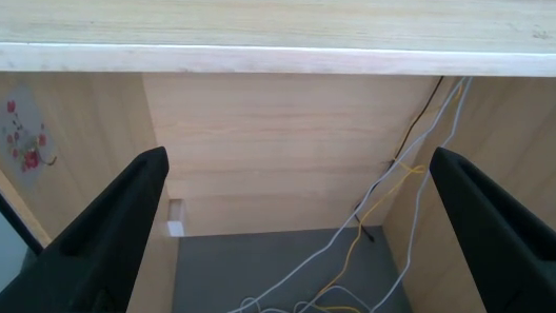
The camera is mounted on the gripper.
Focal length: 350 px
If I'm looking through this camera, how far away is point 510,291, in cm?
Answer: About 9 centimeters.
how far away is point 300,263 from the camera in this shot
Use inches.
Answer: About 43 inches.
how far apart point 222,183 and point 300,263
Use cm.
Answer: About 37 centimeters.
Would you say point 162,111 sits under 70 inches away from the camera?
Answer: Yes.
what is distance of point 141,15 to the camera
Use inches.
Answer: About 10 inches.
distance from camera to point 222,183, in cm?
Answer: About 99 centimeters.
